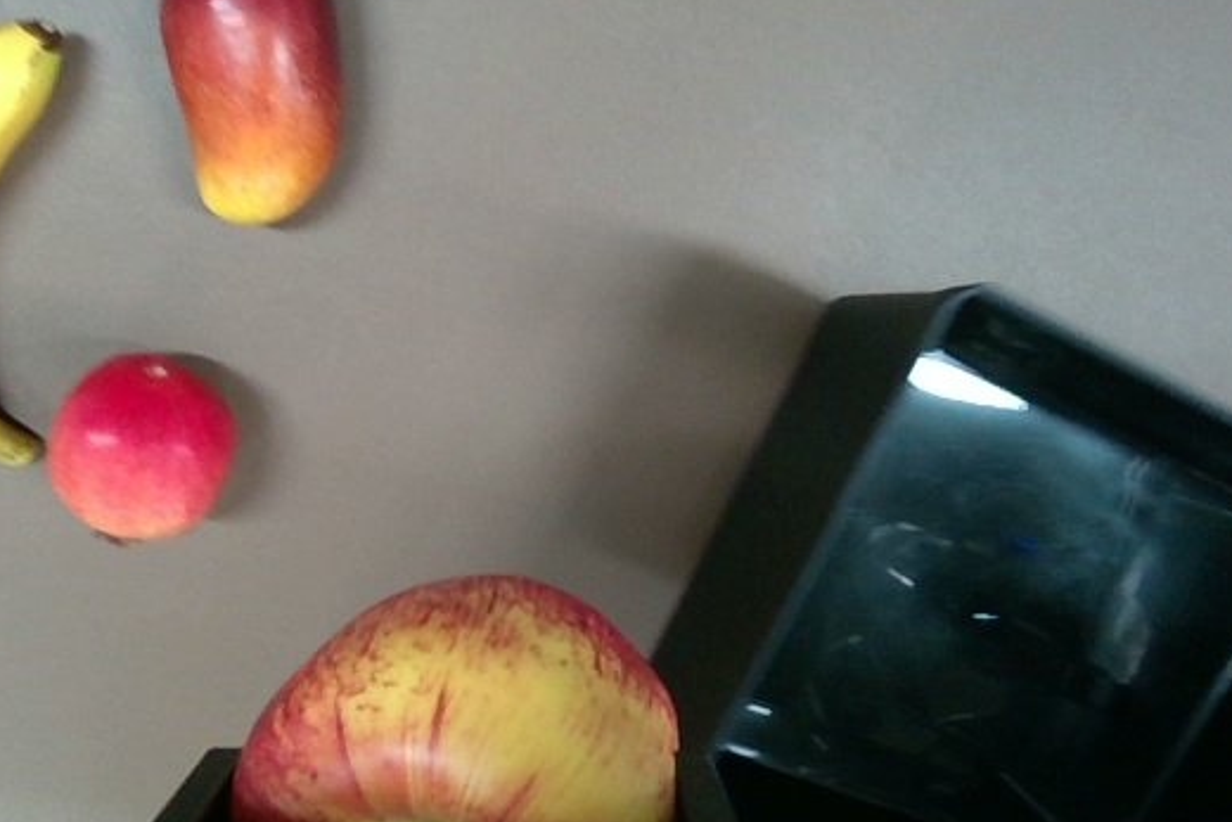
the red-and-yellow apple at pixel column 145, row 432 width across: 2.8 inches
estimated depth of the red-and-yellow apple at pixel column 145, row 432: 14.7 inches
